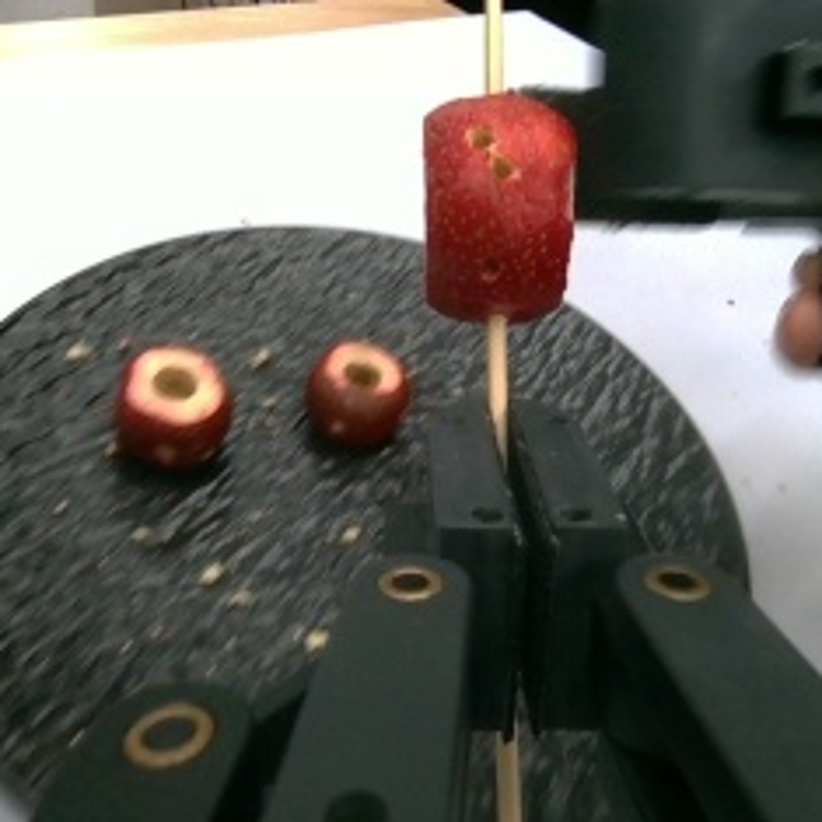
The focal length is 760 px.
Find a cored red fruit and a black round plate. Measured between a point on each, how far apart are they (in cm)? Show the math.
Cored red fruit: pixel (498, 208), depth ~ 8.6 cm
Black round plate: pixel (61, 564), depth ~ 16.7 cm
Difference in the image plane ~ 10.4 cm
Depth difference = 16.7 - 8.6 = 8.1 cm
Straight-line distance = sqrt(difference in the image plane**2 + depth difference**2) = sqrt(10.4**2 + 8.1**2) = 13.2 cm
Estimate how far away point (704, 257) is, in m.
0.35
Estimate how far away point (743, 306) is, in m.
0.33
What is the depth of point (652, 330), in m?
0.30
